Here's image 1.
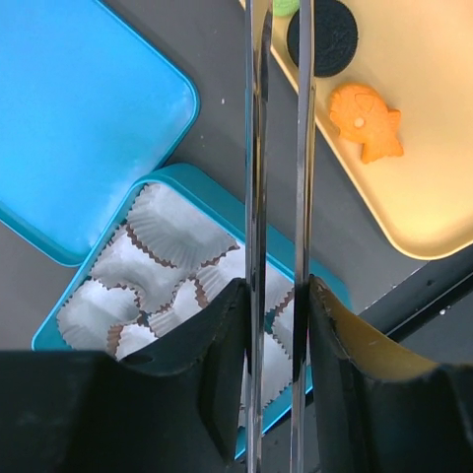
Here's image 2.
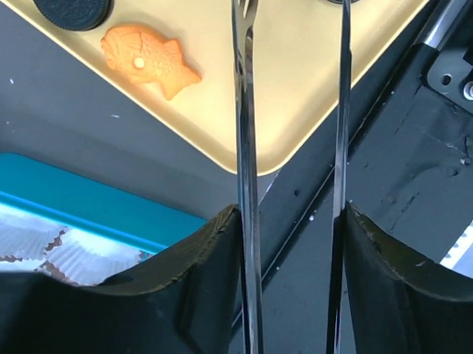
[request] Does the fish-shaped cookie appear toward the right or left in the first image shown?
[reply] right
